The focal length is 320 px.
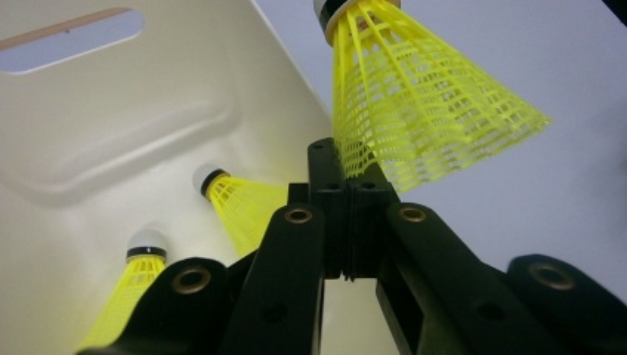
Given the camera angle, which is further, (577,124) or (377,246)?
(577,124)

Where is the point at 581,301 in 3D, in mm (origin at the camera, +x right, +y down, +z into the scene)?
(46, 21, 55)

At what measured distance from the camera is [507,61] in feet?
1.238

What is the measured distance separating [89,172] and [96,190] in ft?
0.052

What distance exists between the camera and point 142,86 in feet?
0.795

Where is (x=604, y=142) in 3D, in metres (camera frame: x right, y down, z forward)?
(0.336, -0.041, 0.368)

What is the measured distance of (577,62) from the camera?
1.305 feet

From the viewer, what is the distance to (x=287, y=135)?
0.298m

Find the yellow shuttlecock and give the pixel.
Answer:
[414, 111]

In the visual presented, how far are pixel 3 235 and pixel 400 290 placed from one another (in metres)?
0.299

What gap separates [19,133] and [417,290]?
0.884 ft

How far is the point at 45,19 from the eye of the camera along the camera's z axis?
0.167 m

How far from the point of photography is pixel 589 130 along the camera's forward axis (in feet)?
1.212

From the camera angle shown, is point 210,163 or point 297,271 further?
point 210,163

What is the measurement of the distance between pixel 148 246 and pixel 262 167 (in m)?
0.108

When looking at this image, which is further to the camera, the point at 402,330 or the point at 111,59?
the point at 111,59

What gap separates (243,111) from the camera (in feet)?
0.952

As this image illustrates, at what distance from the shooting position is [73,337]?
22.6cm
